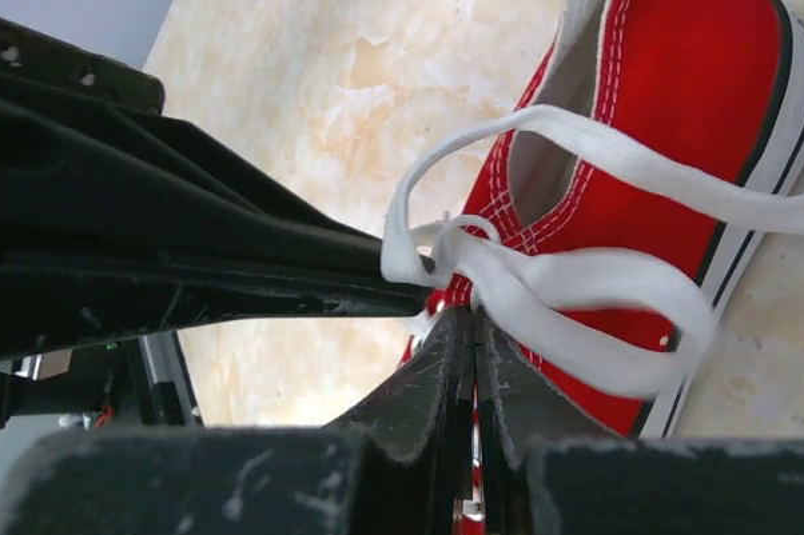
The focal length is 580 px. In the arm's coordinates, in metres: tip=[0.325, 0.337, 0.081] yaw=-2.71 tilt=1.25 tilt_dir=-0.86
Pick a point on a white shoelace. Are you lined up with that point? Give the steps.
White shoelace: at (596, 278)
Going straight down, the gripper lands at: (473, 318)
Error right in the picture ≈ 0.037 m
Error up in the picture ≈ 0.005 m
Picture right, in the arm's axes = (cos(yaw), sin(yaw)) = (cos(-2.71), sin(-2.71)) = (-0.908, -0.418)
Picture up, in the arm's axes = (-sin(yaw), cos(yaw)) = (0.418, -0.908)
Move = error right × picture right + error up × picture up = 0.037 × (-0.908, -0.418) + 0.005 × (0.418, -0.908) = (-0.032, -0.020) m
New position = tip + move = (0.325, 0.337) + (-0.032, -0.020) = (0.293, 0.317) m
Distance to move = √((-0.032)² + (-0.020)²) = 0.038 m
Lined up (within 0.02 m)? 0.038 ≥ 0.02, so no
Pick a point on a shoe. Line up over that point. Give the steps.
Shoe: at (644, 164)
Going straight down, the gripper lands at: (473, 318)
Error right in the picture ≈ 0.053 m
Error up in the picture ≈ 0.024 m
Picture right, in the arm's axes = (cos(yaw), sin(yaw)) = (cos(-2.71), sin(-2.71)) = (-0.908, -0.418)
Picture up, in the arm's axes = (-sin(yaw), cos(yaw)) = (0.418, -0.908)
Move = error right × picture right + error up × picture up = 0.053 × (-0.908, -0.418) + 0.024 × (0.418, -0.908) = (-0.038, -0.044) m
New position = tip + move = (0.325, 0.337) + (-0.038, -0.044) = (0.287, 0.293) m
Distance to move = √((-0.038)² + (-0.044)²) = 0.058 m
Already lined up (within 0.02 m)? 0.058 ≥ 0.02, so no
